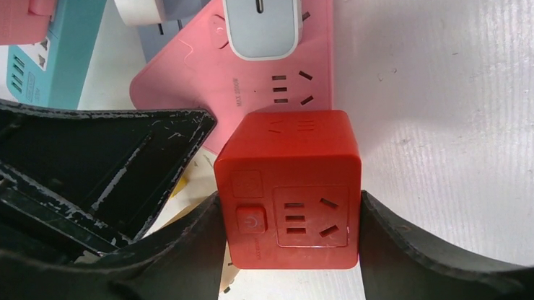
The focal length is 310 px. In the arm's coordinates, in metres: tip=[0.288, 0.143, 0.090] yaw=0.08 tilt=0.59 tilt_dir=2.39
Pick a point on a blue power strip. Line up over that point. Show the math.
Blue power strip: at (47, 63)
Spot straight below the gripper: (289, 192)
Gap right in the picture ≈ -0.233 m
Gap up in the picture ≈ 0.038 m
Picture right, in the arm's axes = (cos(yaw), sin(yaw)) = (cos(0.08), sin(0.08)) = (0.997, 0.080)
Picture up, in the arm's axes = (-sin(yaw), cos(yaw)) = (-0.080, 0.997)
Move = gap right * picture right + gap up * picture up = -0.233 * (0.997, 0.080) + 0.038 * (-0.080, 0.997) = (-0.235, 0.019) m
New position = tip + move = (0.288, 0.143) + (-0.235, 0.019) = (0.053, 0.162) m
Distance to move = sqrt((-0.235)^2 + 0.019^2) = 0.236 m
Lined up already (within 0.02 m)? 0.236 >= 0.02, so no
